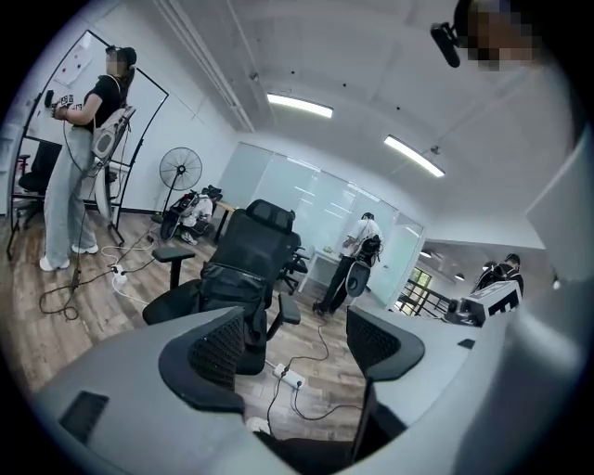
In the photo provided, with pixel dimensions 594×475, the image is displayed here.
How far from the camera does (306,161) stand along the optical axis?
10.246 feet

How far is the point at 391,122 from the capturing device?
1.998m

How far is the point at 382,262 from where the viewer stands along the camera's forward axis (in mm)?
3287

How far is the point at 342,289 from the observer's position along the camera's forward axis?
6.447 feet

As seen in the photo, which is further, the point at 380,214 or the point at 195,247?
the point at 380,214

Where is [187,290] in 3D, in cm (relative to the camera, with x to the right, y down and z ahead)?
(-52.7, 26.3, 53.8)

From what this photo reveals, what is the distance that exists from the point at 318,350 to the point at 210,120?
4.400 metres

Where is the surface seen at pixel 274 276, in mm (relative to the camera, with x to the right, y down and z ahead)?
(-156, 267, 900)

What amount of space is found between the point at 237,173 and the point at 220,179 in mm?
505

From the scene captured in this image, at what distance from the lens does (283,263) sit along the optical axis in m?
0.949

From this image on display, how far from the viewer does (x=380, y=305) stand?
10.445ft

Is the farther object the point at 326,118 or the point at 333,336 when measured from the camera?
the point at 326,118

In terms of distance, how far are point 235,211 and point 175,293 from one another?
26.89 inches

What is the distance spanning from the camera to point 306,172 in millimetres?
3133

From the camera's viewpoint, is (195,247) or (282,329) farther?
(195,247)

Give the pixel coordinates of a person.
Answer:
(84, 168)

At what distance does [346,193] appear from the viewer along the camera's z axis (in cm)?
308.6

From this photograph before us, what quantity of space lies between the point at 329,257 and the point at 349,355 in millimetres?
1378
